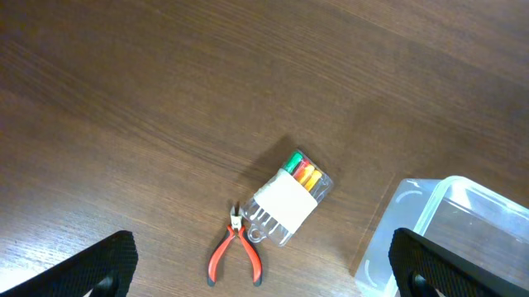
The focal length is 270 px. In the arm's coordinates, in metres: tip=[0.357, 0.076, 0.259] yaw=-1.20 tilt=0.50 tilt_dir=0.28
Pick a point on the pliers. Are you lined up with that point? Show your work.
Pliers: at (235, 227)
Where the gripper would land: (254, 183)
Error right in the image ≈ -0.024 m
Error up in the image ≈ -0.057 m
Image right, in the arm's axes = (cos(yaw), sin(yaw)) = (cos(-1.20), sin(-1.20)) = (0.362, -0.932)
Image up, in the arm's axes = (-sin(yaw), cos(yaw)) = (0.932, 0.362)
Move = error right × image right + error up × image up = -0.024 × (0.362, -0.932) + (-0.057) × (0.932, 0.362) = (-0.062, 0.002) m
New position = tip + move = (0.357, 0.076) + (-0.062, 0.002) = (0.295, 0.078) m
Length of the move = √((-0.062)² + 0.002²) = 0.062 m
Lined up (within 0.02 m)? 0.062 ≥ 0.02, so no
